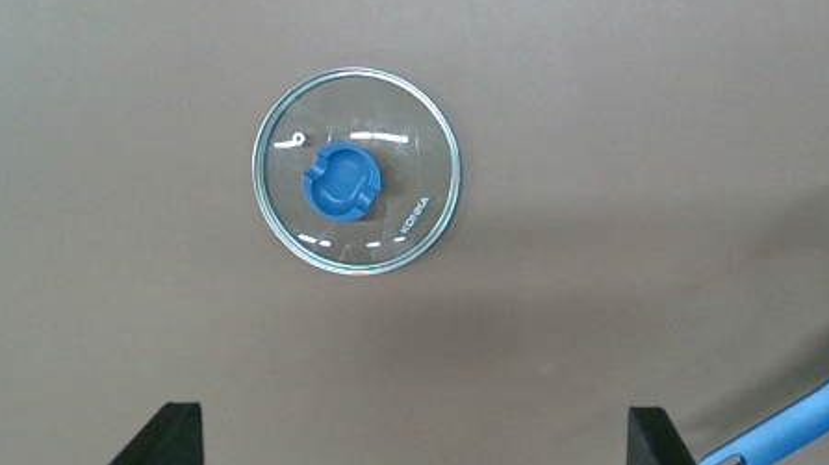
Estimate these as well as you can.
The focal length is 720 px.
[request] how should the end effector move to reach the blue knob, relative to itself
(1) 84 mm right / 0 mm up / 382 mm forward (2) 84 mm left / 0 mm up / 382 mm forward
[reply] (2) 84 mm left / 0 mm up / 382 mm forward
